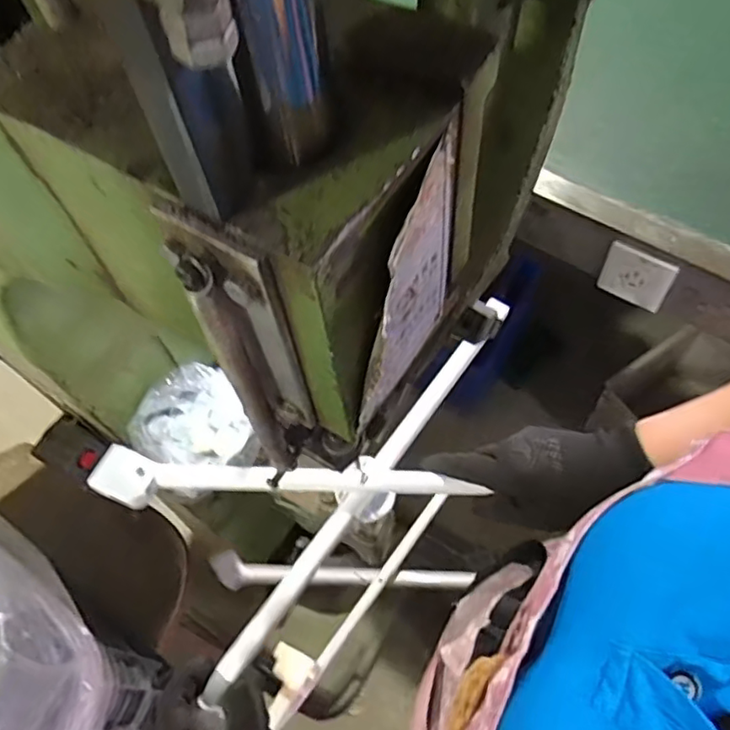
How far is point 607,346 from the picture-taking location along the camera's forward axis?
1.850 meters

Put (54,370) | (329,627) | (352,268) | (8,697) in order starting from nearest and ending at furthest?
(352,268) → (8,697) → (54,370) → (329,627)

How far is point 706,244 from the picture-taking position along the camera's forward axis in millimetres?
760

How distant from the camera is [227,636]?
1.363 meters

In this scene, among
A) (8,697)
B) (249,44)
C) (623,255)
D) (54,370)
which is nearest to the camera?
(249,44)

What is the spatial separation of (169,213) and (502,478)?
32.9 cm

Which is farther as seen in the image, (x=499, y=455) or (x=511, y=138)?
(x=499, y=455)

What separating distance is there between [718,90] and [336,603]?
125.8 centimetres

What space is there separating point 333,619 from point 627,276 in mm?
919

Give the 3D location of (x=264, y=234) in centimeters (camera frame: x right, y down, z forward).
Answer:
(-2.8, -3.6, 16.7)

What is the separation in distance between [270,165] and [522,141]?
0.470ft

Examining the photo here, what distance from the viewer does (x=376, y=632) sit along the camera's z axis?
136.8 centimetres

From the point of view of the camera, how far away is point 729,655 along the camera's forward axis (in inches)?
8.63

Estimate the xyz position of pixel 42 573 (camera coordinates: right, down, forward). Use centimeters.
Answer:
(-30.6, 19.8, 57.5)

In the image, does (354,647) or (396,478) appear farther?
(354,647)

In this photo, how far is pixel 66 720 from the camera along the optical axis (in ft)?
1.577

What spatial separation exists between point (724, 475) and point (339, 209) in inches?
8.56

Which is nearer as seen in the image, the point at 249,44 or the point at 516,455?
the point at 249,44

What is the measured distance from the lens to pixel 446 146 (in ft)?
0.634

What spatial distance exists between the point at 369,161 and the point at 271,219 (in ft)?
0.116

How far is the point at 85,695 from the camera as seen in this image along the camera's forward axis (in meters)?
0.500

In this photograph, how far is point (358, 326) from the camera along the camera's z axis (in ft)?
0.661

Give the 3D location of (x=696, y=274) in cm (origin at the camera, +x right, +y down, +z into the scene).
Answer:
(41.3, -11.3, 75.5)
